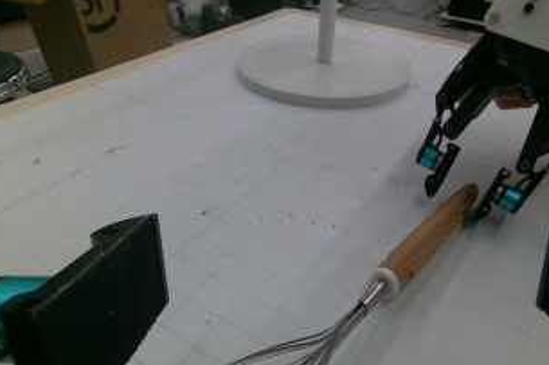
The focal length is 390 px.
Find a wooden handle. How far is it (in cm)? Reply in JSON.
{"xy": [418, 247], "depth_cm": 22.7}
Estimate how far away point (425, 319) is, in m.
0.215
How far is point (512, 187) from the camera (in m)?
0.258
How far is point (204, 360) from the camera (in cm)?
18.9
